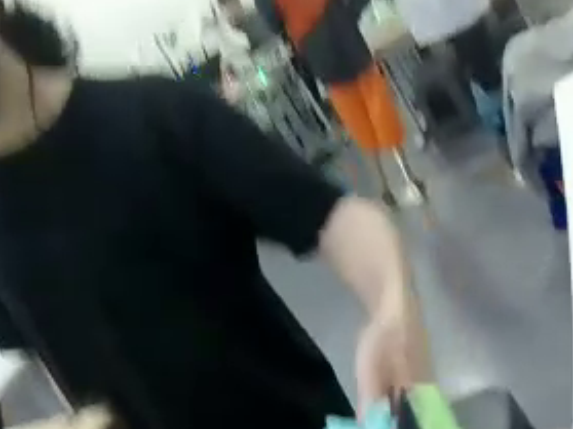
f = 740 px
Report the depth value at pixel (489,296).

275.8 cm

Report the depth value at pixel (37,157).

83.5 cm

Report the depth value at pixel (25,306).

89.4 cm

